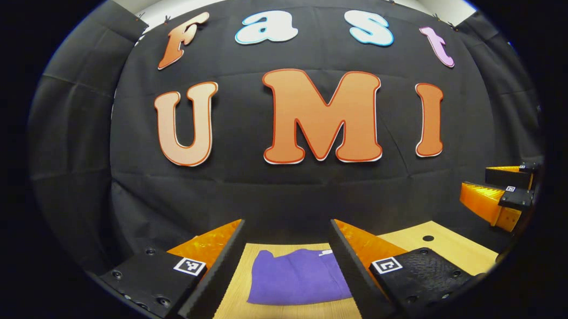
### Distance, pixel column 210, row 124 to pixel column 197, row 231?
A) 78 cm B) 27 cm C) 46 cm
C

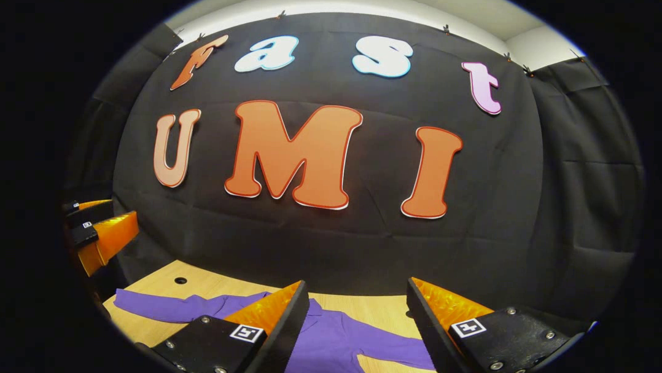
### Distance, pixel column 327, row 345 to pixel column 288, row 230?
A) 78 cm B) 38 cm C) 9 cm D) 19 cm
B

